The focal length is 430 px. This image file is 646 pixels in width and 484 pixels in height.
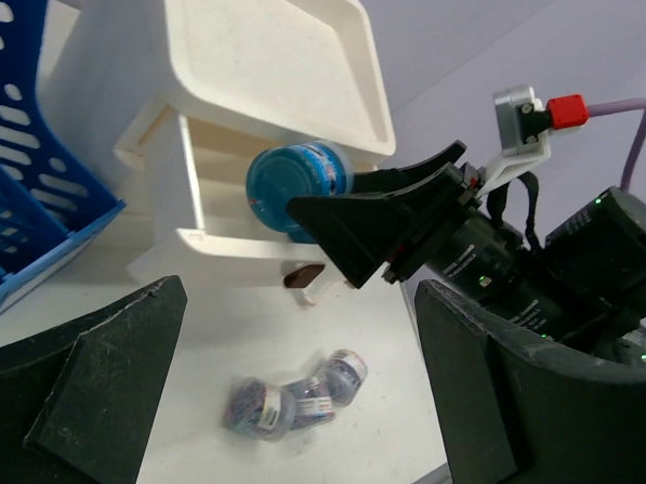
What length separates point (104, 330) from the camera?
0.10 meters

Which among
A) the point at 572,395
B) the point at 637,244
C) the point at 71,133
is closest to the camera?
the point at 572,395

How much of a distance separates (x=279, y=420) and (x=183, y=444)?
0.331 feet

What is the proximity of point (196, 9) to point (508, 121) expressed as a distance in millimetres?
250

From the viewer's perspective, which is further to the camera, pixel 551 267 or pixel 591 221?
pixel 551 267

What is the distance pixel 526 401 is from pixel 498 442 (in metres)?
0.02

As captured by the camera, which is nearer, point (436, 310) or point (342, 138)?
point (436, 310)

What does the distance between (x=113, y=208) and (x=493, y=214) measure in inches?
11.66

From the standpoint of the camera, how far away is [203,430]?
44.8 centimetres

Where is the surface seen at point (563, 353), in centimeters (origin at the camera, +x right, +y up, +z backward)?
(4.7, -2.2, -8.3)

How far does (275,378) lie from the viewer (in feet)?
1.78

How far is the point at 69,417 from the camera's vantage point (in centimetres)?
8.2

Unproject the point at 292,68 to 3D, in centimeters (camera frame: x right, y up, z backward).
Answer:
(-2.9, 16.3, -39.8)

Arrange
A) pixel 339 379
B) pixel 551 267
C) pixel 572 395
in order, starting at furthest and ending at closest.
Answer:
pixel 339 379 → pixel 551 267 → pixel 572 395

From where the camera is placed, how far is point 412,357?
773 mm

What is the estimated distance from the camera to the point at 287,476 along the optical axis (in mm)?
497

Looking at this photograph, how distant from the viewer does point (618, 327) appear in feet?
0.89

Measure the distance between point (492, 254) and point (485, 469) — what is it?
0.22 meters

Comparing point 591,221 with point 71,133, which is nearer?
point 591,221

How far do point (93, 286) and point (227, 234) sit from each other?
0.556 feet

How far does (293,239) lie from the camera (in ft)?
1.14

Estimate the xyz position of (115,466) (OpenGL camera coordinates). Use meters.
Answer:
(-0.050, -0.054, -0.101)

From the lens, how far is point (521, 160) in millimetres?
256
